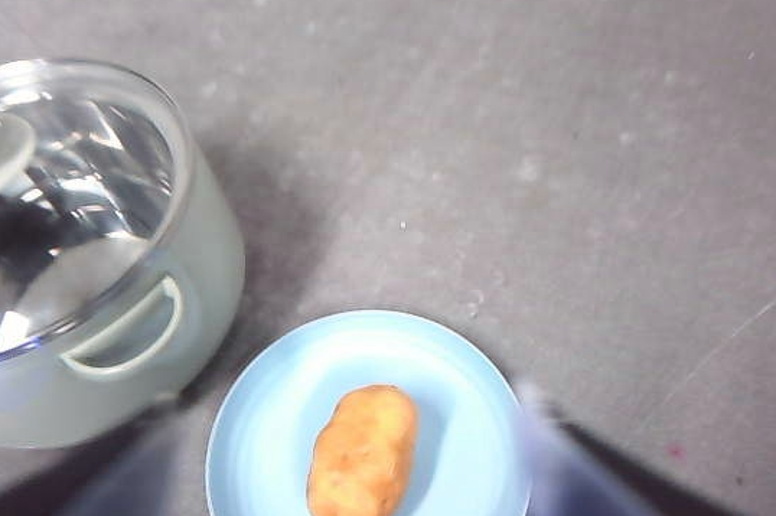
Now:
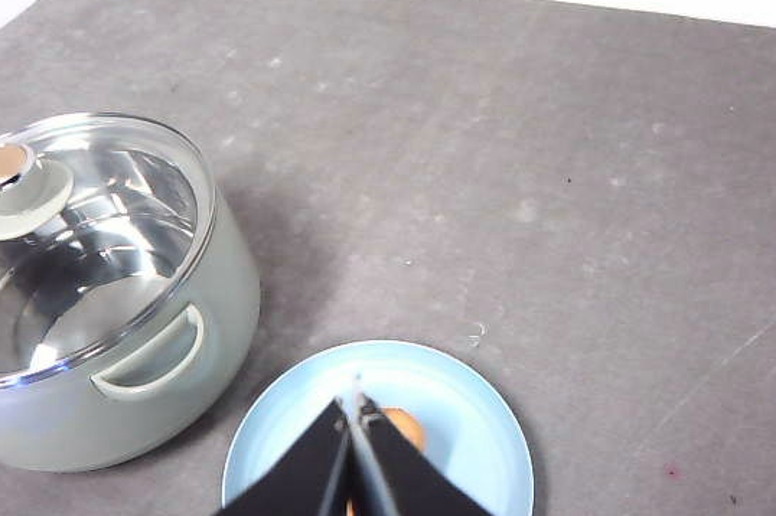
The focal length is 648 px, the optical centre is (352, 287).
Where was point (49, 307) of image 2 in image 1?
[20, 273]
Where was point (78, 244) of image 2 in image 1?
[47, 204]
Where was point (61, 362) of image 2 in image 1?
[31, 339]
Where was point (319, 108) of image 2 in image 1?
[308, 52]
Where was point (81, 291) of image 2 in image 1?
[54, 254]
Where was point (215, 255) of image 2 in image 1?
[194, 222]
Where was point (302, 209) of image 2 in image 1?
[289, 165]
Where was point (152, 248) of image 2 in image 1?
[128, 208]
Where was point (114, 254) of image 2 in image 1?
[87, 214]
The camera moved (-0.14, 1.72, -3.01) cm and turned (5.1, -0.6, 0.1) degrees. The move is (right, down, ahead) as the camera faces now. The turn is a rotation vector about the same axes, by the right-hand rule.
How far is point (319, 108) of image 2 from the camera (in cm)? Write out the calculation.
Same point in image 1: (308, 52)
Lens distortion: small
With the camera's turn undone = (308, 52) rotated by (-5.1, 0.6, -0.1) degrees = (316, 116)
Shift in y = 116 - 108 = 8 px, too small to triangulate
Depth ≈ 69.1 cm
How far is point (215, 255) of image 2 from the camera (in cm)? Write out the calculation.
Same point in image 1: (194, 222)
Lens distortion: small
With the camera's turn undone = (194, 222) rotated by (-5.1, 0.6, -0.1) degrees = (202, 280)
Shift in y = 280 - 255 = 25 px
Pixels from centre = 280 - 287 = -7 px
Depth = (focal length × move down - pixels from centre × move ahead) / shift = (648 × 1.72 - (-7) × (-3.01)) / 25 = (1114.56 - 21.07) / 25 = 1093.49 / 25 = 43.7 cm
